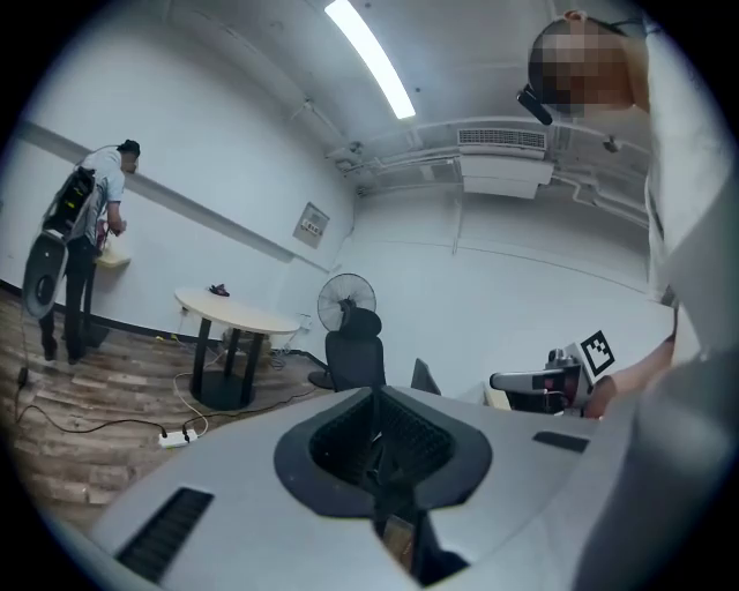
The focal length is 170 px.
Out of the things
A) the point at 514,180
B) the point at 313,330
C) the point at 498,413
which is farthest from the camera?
the point at 313,330

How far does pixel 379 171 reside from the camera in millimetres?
2299

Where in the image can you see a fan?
[343,303]

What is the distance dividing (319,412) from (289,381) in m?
2.11

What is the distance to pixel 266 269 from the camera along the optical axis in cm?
205.4

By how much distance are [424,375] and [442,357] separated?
2.258 feet

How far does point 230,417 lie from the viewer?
0.88m

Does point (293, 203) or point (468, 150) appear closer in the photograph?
point (468, 150)

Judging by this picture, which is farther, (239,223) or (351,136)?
(351,136)

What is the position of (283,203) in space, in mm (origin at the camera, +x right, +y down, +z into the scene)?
(-1130, -1203, 1923)

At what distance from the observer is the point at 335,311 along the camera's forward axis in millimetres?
2171

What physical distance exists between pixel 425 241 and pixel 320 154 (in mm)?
2004

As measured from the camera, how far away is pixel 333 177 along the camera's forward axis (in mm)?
2368

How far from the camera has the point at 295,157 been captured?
1813 mm

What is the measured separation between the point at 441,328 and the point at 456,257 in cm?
85.6

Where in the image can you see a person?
(81, 254)

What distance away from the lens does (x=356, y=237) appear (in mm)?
2819

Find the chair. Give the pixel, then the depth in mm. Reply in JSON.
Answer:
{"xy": [355, 352], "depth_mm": 796}

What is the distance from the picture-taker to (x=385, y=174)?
2483 millimetres

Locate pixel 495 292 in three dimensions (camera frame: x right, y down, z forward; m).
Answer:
(1.314, -0.056, 1.626)
